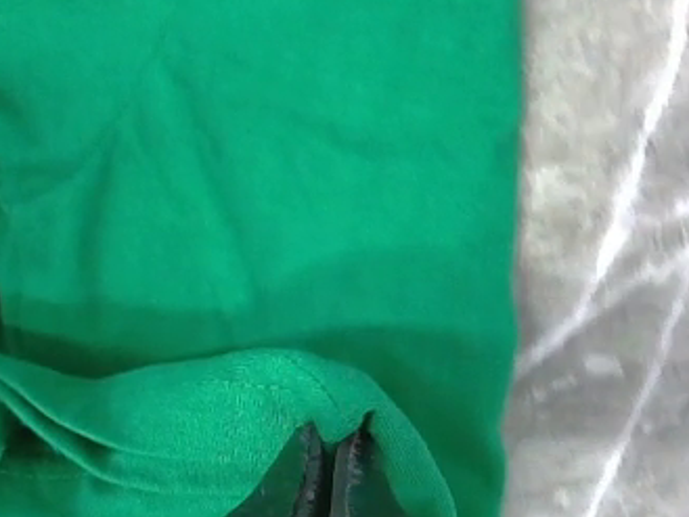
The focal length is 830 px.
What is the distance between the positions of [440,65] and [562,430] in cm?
8.8

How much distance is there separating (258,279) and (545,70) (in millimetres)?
77

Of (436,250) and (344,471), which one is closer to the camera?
(344,471)

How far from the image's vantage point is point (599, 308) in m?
0.19

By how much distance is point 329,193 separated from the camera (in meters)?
0.18

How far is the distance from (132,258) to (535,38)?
0.10 m

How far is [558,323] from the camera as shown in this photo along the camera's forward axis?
189 millimetres

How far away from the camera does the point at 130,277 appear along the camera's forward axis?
0.19 metres

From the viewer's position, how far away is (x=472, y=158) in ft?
0.59

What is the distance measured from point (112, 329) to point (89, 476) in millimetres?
37

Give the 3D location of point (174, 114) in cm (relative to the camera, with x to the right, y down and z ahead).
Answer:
(-3.6, -3.1, 18.2)

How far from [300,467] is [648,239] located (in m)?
0.11

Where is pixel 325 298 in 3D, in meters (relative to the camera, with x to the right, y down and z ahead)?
(-0.004, 0.009, 0.182)

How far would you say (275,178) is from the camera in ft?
0.60

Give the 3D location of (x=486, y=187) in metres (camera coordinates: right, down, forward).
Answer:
(0.031, -0.015, 0.180)

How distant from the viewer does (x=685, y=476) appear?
0.624 ft

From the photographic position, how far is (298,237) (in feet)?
0.60

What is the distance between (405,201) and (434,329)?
0.094ft

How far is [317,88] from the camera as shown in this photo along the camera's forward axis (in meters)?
0.18

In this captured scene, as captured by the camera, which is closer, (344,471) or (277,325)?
(344,471)
